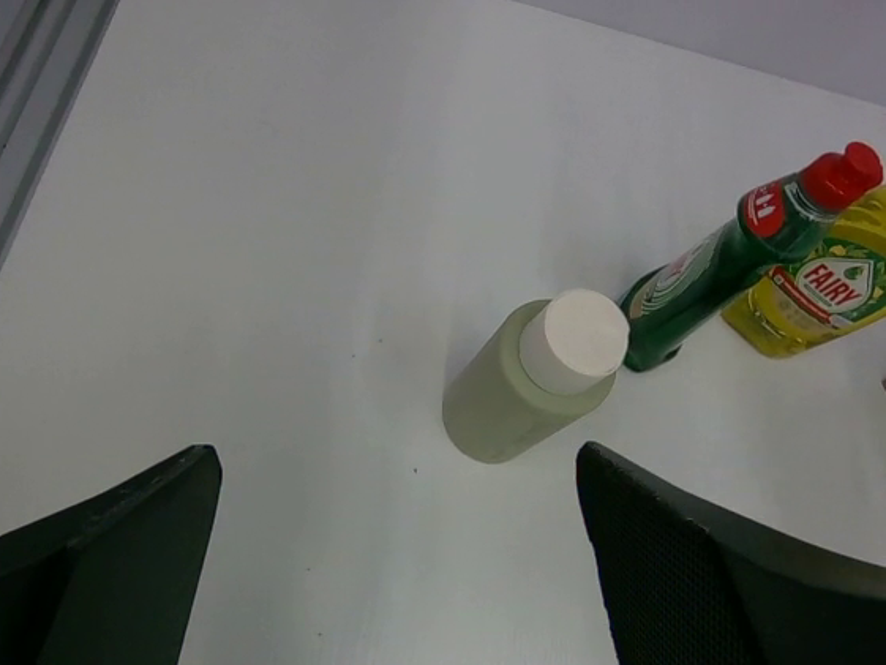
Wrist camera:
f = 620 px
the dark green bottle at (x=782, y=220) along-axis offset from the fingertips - 205 millimeters
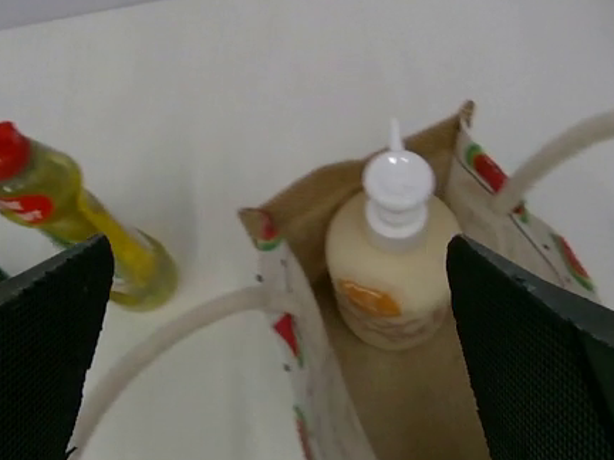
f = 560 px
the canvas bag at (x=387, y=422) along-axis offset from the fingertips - 25 millimeters
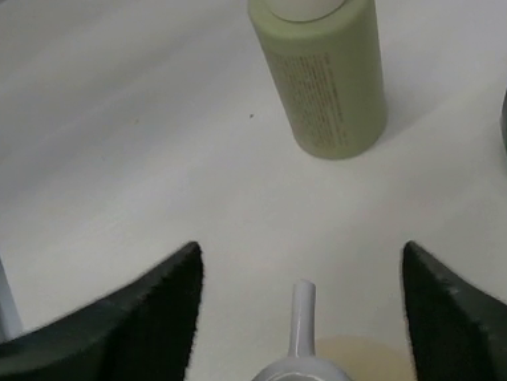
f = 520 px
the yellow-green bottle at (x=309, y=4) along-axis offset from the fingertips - 148 millimeters
